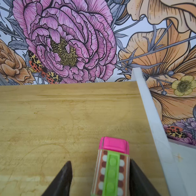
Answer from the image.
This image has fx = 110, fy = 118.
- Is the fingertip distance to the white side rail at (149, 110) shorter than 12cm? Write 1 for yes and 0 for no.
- 1
